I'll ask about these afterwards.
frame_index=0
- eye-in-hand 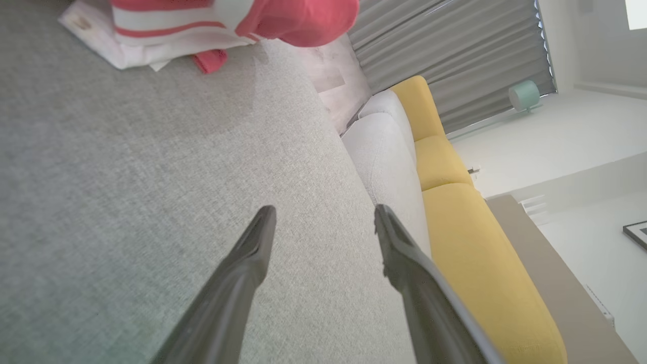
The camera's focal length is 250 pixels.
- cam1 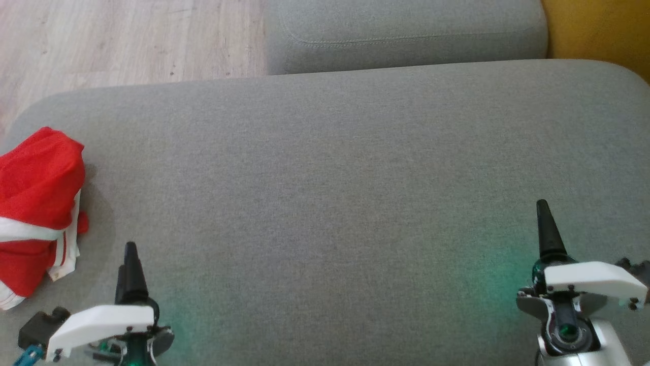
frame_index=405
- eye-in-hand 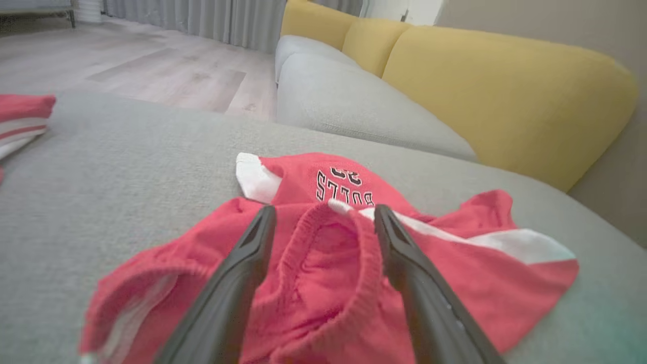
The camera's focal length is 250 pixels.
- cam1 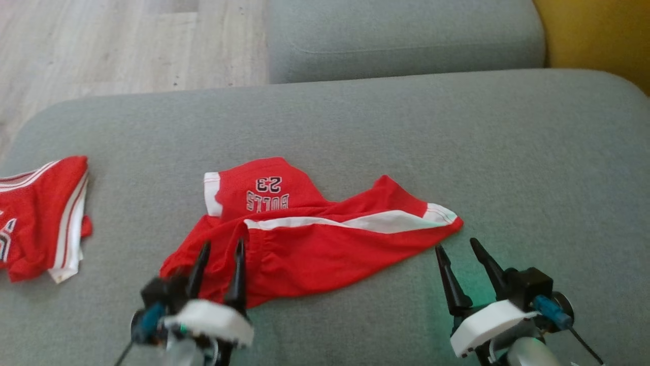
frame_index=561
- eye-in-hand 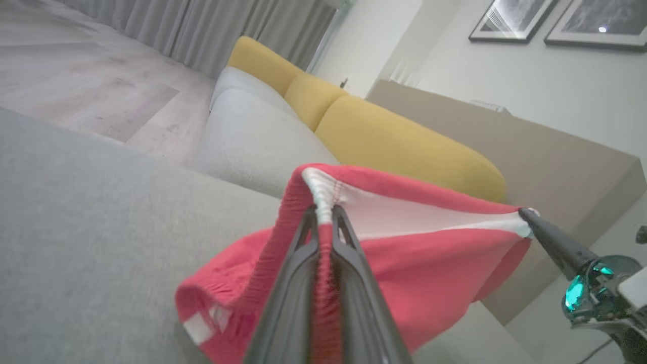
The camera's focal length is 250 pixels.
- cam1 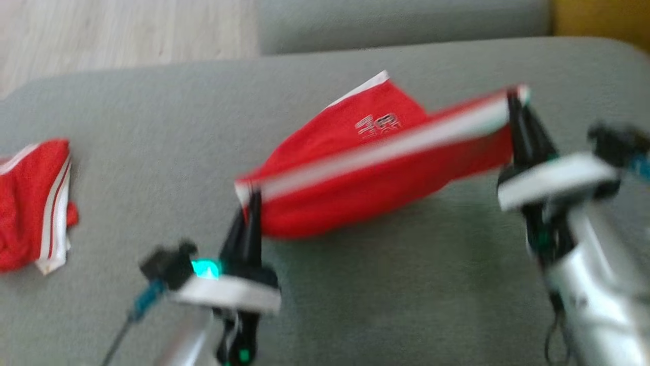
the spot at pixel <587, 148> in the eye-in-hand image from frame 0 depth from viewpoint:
174.8 centimetres.
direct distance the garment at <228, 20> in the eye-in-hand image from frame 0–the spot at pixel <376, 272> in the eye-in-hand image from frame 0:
29.3 centimetres.
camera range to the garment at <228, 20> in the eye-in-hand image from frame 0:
12.5 centimetres.
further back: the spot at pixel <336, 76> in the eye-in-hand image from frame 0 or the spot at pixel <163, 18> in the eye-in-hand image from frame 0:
The spot at pixel <336, 76> in the eye-in-hand image from frame 0.
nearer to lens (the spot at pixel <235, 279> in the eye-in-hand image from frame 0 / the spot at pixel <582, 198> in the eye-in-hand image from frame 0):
The spot at pixel <235, 279> in the eye-in-hand image from frame 0.
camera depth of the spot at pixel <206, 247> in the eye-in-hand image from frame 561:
24.4 centimetres.
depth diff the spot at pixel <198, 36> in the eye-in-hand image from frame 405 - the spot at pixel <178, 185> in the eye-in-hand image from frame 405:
278.0 centimetres.
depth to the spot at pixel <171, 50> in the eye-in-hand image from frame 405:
206.2 centimetres.
